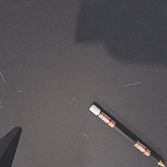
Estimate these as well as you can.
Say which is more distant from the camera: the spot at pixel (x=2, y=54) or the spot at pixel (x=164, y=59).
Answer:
the spot at pixel (x=2, y=54)
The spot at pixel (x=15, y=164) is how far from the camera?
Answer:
~24.5 cm
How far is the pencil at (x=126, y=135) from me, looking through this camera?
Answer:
~19.0 cm
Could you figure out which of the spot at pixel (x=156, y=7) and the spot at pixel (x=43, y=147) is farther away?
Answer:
the spot at pixel (x=43, y=147)
